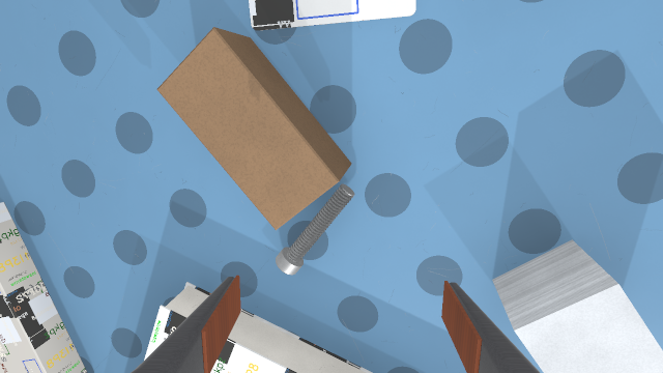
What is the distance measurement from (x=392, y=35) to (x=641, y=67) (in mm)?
115

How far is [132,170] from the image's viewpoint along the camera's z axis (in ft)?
0.784

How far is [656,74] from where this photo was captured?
171 millimetres

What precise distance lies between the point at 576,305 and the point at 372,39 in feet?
0.505

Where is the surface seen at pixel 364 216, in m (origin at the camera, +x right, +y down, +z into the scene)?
(0.019, 0.017, 0.217)

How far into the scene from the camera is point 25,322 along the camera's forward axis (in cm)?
26.1

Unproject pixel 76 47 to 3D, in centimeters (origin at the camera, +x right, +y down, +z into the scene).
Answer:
(-15.3, -8.3, 22.4)

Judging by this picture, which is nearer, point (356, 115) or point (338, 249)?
point (356, 115)

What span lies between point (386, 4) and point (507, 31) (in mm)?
59

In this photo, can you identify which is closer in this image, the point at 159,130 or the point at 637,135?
the point at 637,135

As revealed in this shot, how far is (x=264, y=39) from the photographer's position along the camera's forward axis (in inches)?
7.94

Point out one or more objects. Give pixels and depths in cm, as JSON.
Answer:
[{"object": "bolt", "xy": [313, 231], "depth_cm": 21.2}, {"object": "block", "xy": [576, 316], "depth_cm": 16.1}, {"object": "box", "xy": [254, 125], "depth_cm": 17.1}]

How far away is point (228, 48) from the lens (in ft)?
0.539

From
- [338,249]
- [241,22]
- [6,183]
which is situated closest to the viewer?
[241,22]

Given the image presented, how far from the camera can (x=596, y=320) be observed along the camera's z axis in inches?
6.29

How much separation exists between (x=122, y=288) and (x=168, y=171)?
9.9cm

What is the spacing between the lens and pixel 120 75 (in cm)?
22.3

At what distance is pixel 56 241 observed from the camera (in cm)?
26.7
